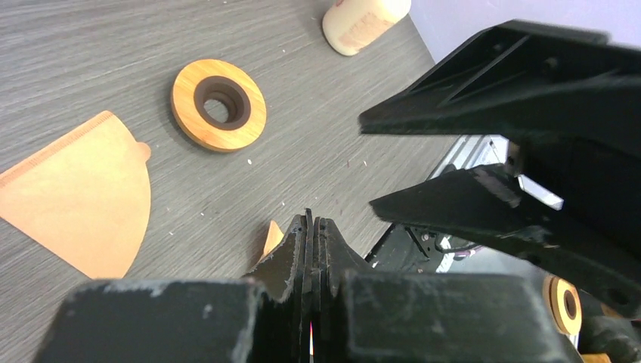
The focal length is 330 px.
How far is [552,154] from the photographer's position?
0.154 metres

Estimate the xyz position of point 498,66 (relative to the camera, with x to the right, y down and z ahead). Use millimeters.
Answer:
(76, -49, 139)

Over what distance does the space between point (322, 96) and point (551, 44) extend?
1.166 ft

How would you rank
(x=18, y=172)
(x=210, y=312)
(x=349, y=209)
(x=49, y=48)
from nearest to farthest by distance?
(x=210, y=312)
(x=18, y=172)
(x=49, y=48)
(x=349, y=209)

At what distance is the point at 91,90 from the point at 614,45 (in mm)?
358

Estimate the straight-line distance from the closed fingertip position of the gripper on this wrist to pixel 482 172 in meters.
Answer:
0.108

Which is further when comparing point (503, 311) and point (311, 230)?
point (311, 230)

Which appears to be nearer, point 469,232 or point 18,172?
point 469,232

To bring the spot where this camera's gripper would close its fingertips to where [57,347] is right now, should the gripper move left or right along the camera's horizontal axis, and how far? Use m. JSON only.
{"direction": "left", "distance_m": 0.021}

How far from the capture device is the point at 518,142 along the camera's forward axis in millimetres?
173

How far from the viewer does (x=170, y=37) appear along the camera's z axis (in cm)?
34.9

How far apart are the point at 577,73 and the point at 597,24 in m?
0.602

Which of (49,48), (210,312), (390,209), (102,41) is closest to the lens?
(210,312)

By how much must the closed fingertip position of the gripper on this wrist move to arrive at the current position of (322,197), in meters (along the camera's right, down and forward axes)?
(0.006, 0.000, 0.273)

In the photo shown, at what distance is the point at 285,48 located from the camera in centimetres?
44.6

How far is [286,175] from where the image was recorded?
397mm

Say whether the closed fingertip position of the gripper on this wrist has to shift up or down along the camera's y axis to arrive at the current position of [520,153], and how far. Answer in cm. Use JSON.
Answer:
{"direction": "up", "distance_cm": 3.4}

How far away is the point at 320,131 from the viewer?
1.472 ft

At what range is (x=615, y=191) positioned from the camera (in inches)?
5.19

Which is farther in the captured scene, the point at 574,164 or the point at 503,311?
the point at 574,164

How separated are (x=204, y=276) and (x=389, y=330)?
1.031 ft

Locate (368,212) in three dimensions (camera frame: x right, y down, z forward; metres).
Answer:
(0.068, 0.043, 0.467)

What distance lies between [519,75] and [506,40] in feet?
0.063

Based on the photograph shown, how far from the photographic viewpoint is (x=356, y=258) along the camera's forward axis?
0.094 meters

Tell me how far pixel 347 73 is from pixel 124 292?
51.7cm

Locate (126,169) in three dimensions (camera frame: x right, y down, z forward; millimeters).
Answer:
(-174, -11, 292)

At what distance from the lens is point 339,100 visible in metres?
0.486
